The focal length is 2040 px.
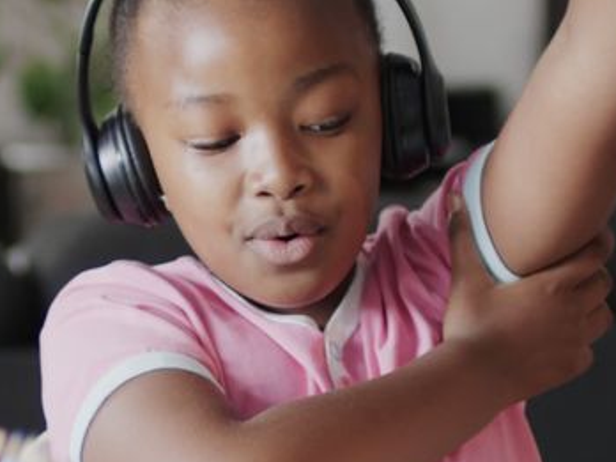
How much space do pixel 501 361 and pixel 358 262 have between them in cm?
15

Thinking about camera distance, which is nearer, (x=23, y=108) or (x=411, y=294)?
(x=411, y=294)

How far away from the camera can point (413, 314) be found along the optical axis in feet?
3.52

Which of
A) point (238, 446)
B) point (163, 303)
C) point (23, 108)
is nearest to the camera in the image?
point (238, 446)

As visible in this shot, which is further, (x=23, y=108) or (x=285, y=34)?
(x=23, y=108)

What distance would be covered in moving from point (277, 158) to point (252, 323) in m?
0.12

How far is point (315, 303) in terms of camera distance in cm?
106

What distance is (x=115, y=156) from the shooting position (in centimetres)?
106

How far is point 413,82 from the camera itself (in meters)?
1.05

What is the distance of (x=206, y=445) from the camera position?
869 mm

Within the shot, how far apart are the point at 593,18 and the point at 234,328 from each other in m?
0.25

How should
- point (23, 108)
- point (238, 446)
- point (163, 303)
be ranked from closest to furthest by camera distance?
point (238, 446)
point (163, 303)
point (23, 108)

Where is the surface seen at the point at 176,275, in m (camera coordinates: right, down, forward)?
(-0.07, 0.02, 1.05)

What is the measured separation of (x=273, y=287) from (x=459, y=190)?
0.44ft

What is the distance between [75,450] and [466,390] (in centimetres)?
18

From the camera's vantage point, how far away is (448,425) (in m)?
0.91

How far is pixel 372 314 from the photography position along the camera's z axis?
3.49 feet

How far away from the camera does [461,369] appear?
0.94 m

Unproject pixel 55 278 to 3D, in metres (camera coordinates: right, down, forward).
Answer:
(-0.25, 0.05, 1.99)

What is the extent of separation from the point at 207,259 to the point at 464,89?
4014mm

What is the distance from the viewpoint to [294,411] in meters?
0.88

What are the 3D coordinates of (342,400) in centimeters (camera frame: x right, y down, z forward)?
(1, 7, 88)
